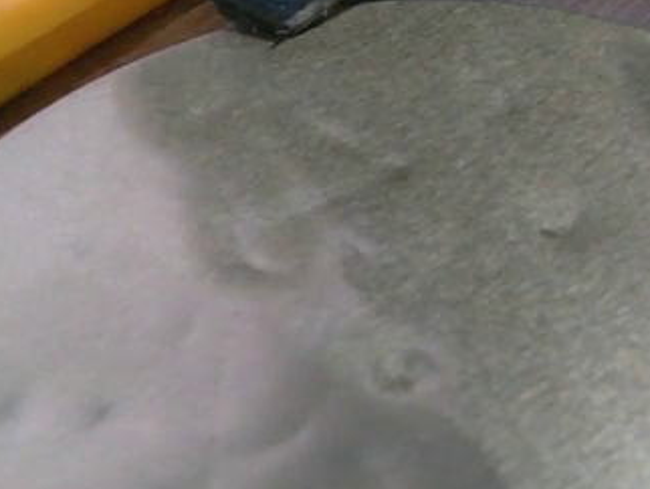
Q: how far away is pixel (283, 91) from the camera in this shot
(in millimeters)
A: 77
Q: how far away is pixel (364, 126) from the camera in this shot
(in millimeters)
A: 72
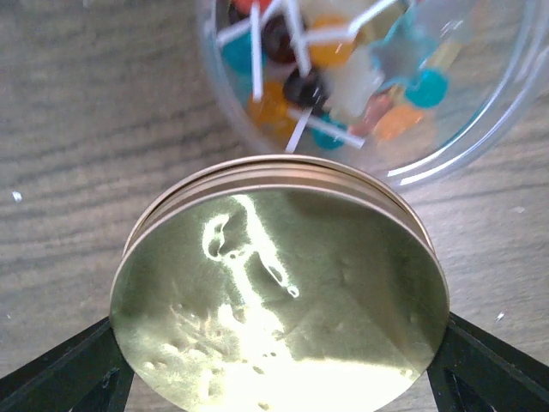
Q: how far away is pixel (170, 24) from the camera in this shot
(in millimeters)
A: 128
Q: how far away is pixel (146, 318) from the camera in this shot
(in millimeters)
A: 79
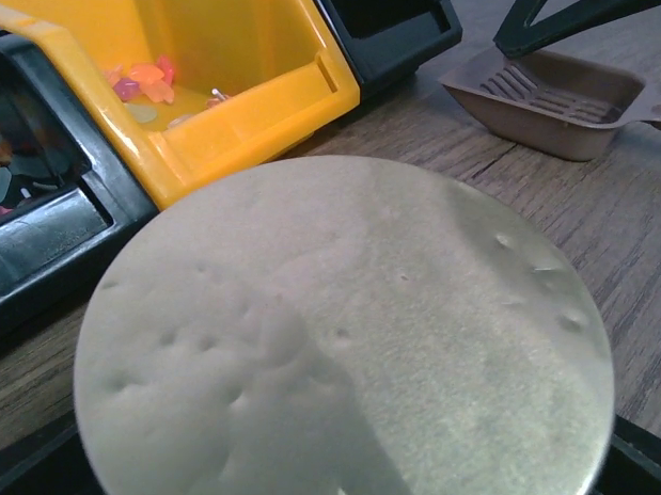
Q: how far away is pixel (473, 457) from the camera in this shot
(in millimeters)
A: 50
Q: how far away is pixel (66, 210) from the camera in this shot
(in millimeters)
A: 128
